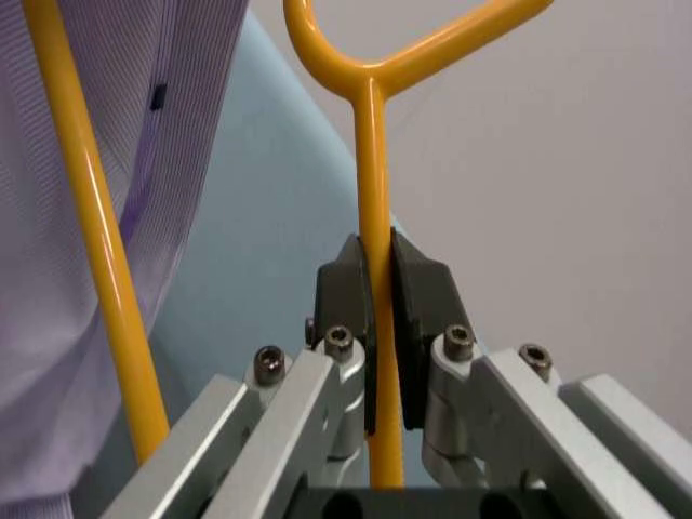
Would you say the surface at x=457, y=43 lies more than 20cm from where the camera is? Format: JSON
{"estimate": false}
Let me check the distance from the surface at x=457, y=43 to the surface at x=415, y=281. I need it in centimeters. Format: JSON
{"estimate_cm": 6.8}
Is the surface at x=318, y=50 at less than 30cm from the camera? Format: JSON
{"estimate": true}
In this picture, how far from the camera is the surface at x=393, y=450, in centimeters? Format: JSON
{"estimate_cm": 12.5}
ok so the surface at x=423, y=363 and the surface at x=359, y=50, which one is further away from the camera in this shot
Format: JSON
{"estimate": "surface at x=359, y=50"}
